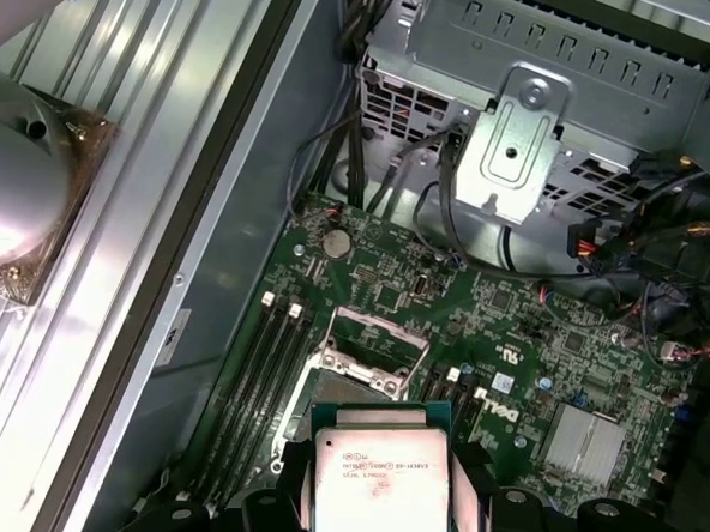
What's the camera depth reading for the perforated sheet-metal drive cage at (509, 143)? Roughly is fine. Tell me briefly. Answer: About 10 inches from the camera.
What's the additional depth of the surface at (114, 31) compared with the ribbed silver heat sink at (583, 441)? Roughly is fine. Answer in a sentence. Answer: That's about 3 inches.
How far does the cpu at (379, 485) lie from the point of view of this shot? Roughly is fine. Tell me briefly. Answer: About 6 inches from the camera.
Compare the depth of the surface at (559, 141) and the surface at (605, 308). Which is farther? Answer in a sentence. Answer: The surface at (605, 308) is further.
Depth check: which is nearer the camera, the surface at (369, 58) or the surface at (651, 306)? Answer in a sentence. Answer: The surface at (369, 58) is in front.
Depth reading at the surface at (347, 373)? Roughly is fine. Tell me briefly. Answer: 13 inches.
